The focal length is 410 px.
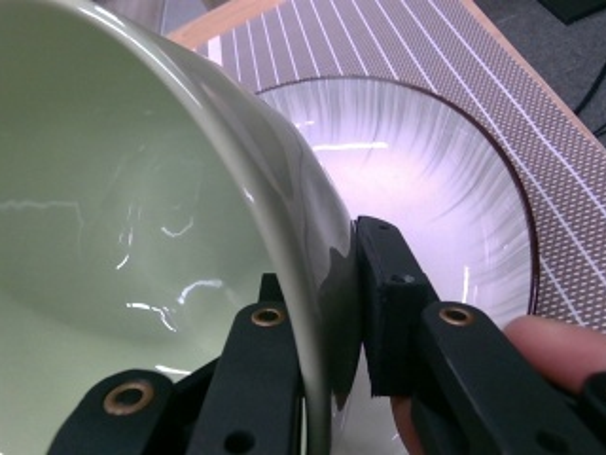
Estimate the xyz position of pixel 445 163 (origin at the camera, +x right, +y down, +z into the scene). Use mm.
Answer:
(54, -24, 155)

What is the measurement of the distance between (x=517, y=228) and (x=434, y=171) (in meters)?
0.05

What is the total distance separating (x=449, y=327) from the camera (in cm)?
6.9

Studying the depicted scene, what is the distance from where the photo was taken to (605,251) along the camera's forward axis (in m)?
0.14

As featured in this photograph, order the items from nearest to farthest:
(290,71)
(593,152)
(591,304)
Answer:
(591,304), (593,152), (290,71)

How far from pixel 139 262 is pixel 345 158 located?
99 millimetres

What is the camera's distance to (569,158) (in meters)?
0.16

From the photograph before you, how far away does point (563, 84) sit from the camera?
101.0cm

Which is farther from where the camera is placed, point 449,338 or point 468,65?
point 468,65

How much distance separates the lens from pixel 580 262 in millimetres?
136

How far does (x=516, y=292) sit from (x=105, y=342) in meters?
0.14

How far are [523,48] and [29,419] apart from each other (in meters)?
1.33

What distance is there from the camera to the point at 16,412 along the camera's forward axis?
136 mm

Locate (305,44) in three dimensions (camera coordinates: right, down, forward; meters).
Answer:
(0.002, -0.121, 0.271)

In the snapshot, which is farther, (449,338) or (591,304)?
(591,304)

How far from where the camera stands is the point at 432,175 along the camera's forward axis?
6.30 inches

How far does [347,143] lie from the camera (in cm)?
19.0
